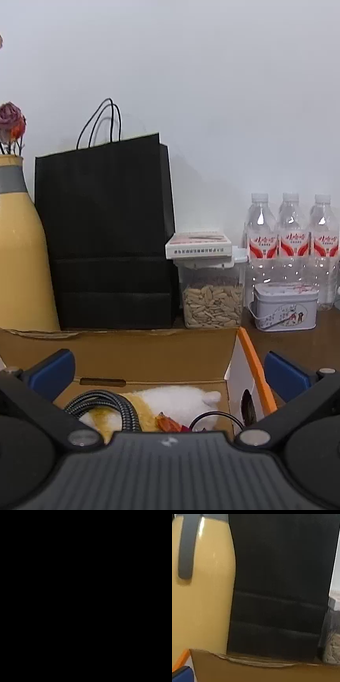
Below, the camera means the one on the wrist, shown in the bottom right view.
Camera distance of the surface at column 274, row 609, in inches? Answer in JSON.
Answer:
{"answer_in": 19}
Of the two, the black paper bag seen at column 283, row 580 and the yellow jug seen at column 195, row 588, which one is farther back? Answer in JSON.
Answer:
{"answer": "black paper bag"}
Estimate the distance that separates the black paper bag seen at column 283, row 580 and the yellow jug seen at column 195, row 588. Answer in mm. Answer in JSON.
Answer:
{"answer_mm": 203}
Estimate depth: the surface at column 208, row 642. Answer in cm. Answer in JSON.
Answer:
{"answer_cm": 36}
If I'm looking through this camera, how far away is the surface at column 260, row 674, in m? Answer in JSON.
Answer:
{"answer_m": 0.31}
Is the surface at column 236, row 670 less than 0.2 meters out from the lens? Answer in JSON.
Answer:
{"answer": false}
